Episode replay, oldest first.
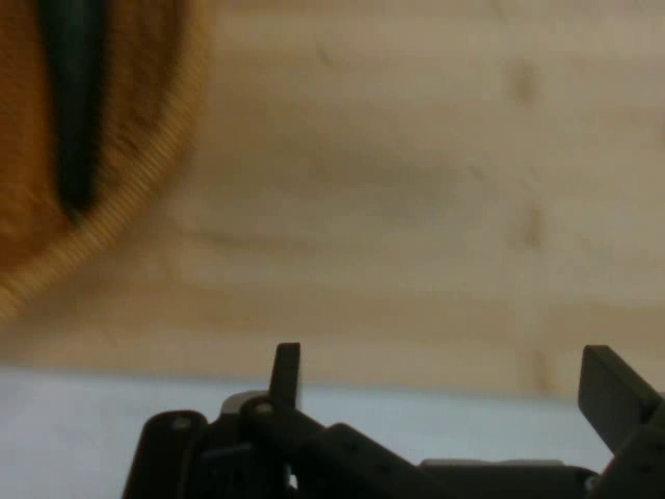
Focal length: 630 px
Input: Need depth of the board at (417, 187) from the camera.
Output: 32.9 centimetres
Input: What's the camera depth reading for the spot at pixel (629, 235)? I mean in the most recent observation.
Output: 31.8 centimetres
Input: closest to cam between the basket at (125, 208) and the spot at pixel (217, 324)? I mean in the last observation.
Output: the basket at (125, 208)
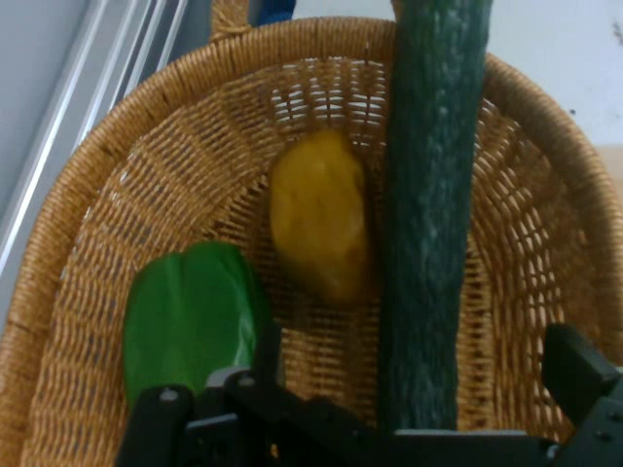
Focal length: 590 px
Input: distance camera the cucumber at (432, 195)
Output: 23.8 centimetres
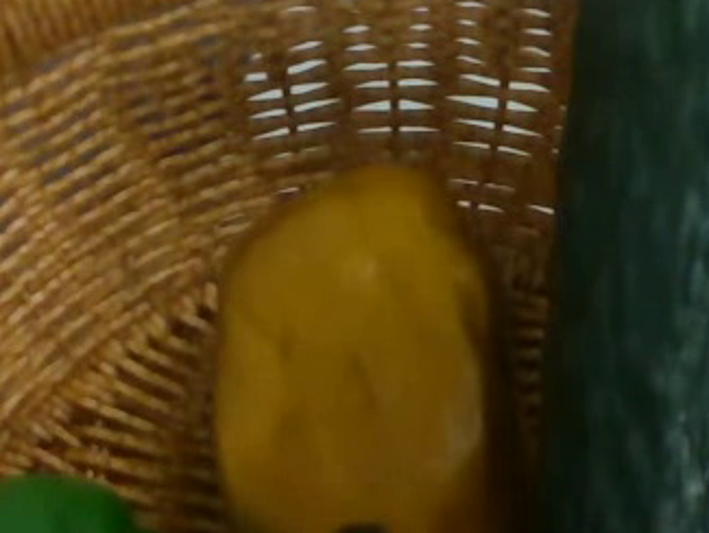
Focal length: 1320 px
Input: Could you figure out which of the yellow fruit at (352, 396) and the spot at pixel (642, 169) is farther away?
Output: the yellow fruit at (352, 396)
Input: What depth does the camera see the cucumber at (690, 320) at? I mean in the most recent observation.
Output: 17.8 centimetres
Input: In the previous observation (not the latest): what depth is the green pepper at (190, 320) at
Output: 25.8 centimetres
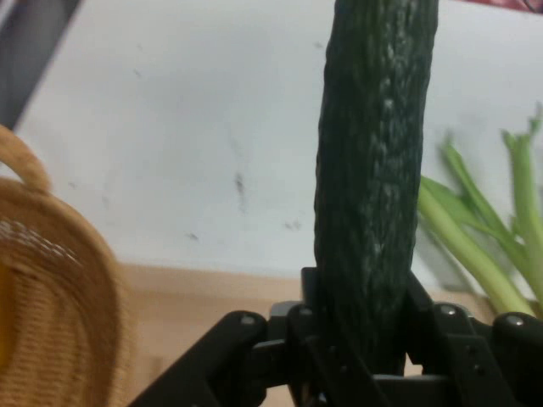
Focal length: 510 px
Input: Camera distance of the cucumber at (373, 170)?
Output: 13.8 centimetres
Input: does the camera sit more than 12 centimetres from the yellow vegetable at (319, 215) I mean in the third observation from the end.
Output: yep
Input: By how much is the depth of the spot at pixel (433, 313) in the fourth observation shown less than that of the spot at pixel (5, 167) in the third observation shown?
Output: 13.3 centimetres
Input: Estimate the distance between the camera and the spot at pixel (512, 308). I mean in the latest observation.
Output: 38.0 centimetres
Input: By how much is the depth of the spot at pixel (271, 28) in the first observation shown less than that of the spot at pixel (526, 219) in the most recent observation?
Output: 8.5 centimetres
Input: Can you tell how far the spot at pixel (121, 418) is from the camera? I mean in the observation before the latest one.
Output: 27.9 centimetres
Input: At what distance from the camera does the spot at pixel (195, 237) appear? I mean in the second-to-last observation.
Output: 28.5 centimetres
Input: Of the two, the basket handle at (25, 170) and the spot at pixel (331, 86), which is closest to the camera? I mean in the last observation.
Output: the spot at pixel (331, 86)
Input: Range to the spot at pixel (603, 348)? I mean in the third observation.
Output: 18.1 centimetres
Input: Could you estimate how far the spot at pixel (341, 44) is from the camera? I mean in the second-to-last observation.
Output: 26.2 centimetres
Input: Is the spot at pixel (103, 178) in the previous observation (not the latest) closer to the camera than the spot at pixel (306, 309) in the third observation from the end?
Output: yep
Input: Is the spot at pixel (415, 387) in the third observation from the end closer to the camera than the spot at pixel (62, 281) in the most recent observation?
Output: yep
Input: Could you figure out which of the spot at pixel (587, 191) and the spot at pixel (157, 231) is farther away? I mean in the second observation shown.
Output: the spot at pixel (157, 231)
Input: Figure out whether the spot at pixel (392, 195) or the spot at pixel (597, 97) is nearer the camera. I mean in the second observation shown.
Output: the spot at pixel (392, 195)
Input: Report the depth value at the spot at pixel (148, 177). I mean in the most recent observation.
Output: 45.0 centimetres
